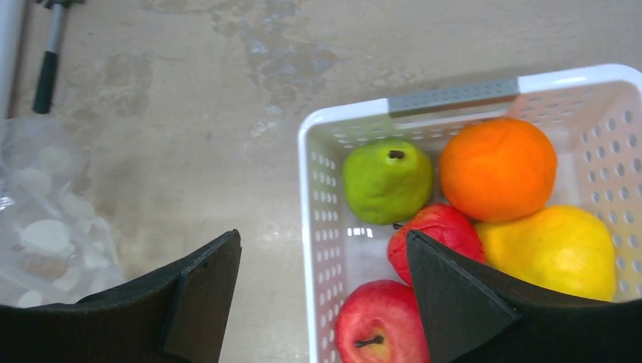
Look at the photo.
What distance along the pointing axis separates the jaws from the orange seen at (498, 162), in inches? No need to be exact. Roughly 3 inches
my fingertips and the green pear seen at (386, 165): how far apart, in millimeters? Roughly 84 millimeters
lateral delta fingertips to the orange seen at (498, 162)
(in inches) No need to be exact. Right by 4 inches
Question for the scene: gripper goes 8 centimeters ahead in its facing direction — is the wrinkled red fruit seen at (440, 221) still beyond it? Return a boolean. False
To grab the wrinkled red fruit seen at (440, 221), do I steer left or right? Right
